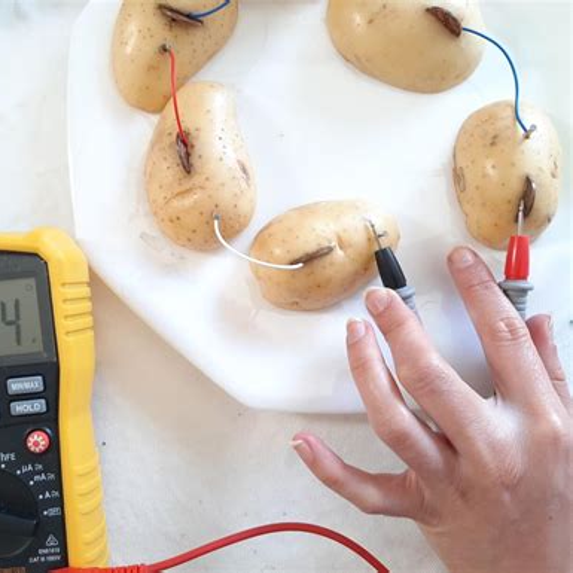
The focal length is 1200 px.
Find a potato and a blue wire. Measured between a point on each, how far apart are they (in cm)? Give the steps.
Potato: pixel (207, 170), depth ≈ 52.5 cm
Blue wire: pixel (514, 73), depth ≈ 54.1 cm
Offset in the image plane ≈ 14.5 cm
Depth offset = 54.1 − 52.5 = 1.6 cm
Total distance = √(offset in the image plane² + depth offset²) = √(14.5² + 1.6²) = 14.6 cm
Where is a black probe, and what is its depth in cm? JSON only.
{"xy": [392, 271], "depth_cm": 52.4}
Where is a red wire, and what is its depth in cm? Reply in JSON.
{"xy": [174, 97], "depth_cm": 53.7}
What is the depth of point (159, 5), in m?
0.535
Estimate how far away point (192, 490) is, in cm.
55.7
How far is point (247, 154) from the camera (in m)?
0.547
